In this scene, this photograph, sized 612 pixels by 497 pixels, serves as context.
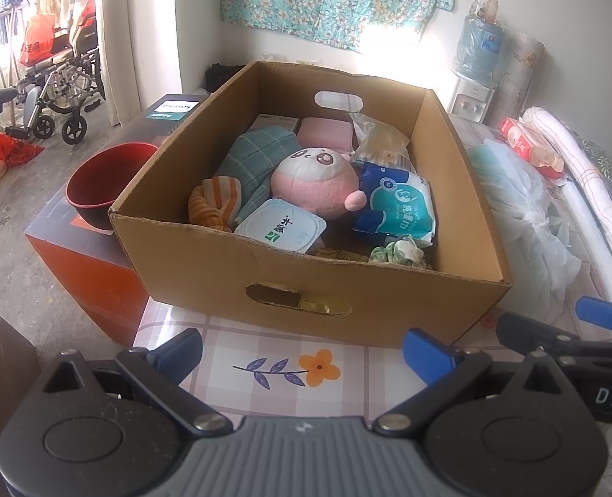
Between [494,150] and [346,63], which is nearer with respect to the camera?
[494,150]

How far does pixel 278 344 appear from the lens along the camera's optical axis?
0.256 m

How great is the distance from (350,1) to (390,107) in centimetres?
148.6

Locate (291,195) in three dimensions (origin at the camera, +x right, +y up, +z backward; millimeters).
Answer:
(-14, 52, -308)

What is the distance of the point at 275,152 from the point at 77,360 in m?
0.309

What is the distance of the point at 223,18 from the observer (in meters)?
1.454

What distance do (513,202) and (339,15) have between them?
172.1cm

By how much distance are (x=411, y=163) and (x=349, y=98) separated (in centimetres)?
14.0

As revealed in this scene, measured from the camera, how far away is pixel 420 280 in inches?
7.06

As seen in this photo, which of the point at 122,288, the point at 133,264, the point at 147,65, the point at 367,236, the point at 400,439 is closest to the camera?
the point at 400,439

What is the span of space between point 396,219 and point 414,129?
0.237 meters

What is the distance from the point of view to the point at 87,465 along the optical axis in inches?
1.46

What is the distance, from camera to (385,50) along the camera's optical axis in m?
1.558

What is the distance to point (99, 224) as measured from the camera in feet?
1.137

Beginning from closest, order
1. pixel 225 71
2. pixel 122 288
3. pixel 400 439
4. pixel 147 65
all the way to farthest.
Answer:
pixel 400 439 < pixel 122 288 < pixel 147 65 < pixel 225 71

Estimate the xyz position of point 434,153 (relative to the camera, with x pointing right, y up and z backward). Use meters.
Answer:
(0.157, 0.117, -0.347)

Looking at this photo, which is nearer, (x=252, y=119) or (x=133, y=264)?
(x=133, y=264)

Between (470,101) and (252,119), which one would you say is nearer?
(252,119)

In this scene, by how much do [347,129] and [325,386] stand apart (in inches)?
14.35

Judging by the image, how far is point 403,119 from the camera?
0.454 meters

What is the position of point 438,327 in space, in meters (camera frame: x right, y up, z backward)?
(0.101, -0.059, -0.217)

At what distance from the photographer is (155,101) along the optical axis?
1395 mm

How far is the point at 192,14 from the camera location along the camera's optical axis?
1166mm
